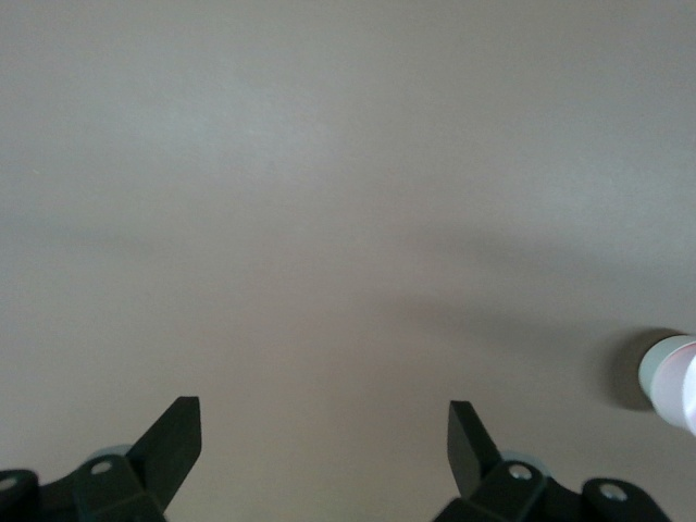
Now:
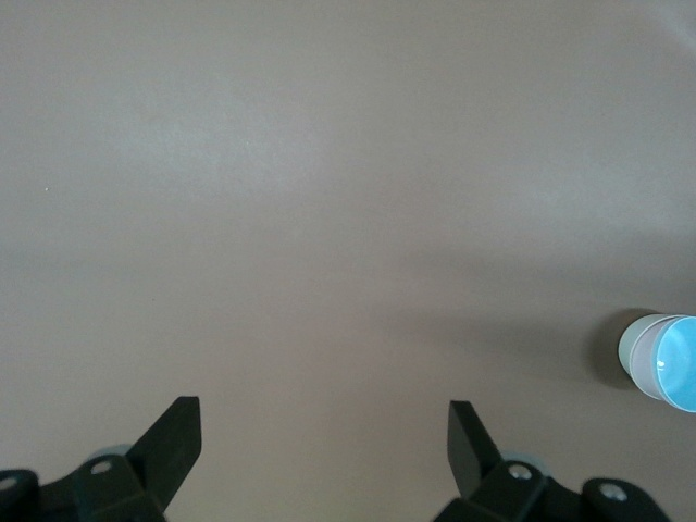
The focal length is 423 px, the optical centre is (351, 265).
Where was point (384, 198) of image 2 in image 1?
[396, 196]
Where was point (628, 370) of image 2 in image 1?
[647, 391]
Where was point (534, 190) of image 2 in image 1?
[559, 194]
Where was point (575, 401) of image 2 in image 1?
[588, 420]
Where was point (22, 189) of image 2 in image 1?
[13, 171]
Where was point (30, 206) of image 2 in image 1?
[22, 189]
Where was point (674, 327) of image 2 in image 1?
out of view
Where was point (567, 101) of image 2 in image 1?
[603, 97]
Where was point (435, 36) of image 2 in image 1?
[461, 19]
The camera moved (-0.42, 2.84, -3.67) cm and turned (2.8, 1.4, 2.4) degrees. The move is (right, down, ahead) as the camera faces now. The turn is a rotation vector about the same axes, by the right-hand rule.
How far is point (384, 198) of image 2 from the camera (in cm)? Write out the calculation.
Match in image 1: (396, 196)
Lens distortion: small
With the camera's turn undone = (396, 196) rotated by (-2.8, -1.4, -2.4) degrees = (383, 216)
Parallax in y = 216 − 198 = 18 px
Pixels from centre = 216 − 265 = -49 px
Depth = (focal length × move down − pixels from centre × move ahead) / parallax = (423 × 2.84 − (-49) × (-3.67)) / 18 = (1201.32 − 179.83) / 18 = 1021.49 / 18 = 56.7 cm
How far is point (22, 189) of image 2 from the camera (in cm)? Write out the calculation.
Match in image 1: (13, 171)
Lens distortion: small
With the camera's turn undone = (13, 171) rotated by (-2.8, -1.4, -2.4) degrees = (-4, 205)
Parallax in x = -4 − 22 = -26 px
Pixels from centre = -4 − 351 = -355 px
Depth = (focal length × move right − pixels from centre × move ahead) / parallax = (423 × (-0.42) − (-355) × (-3.67)) / (-26) = (-177.66 − 1302.85) / (-26) = -1480.51 / (-26) = 56.9 cm
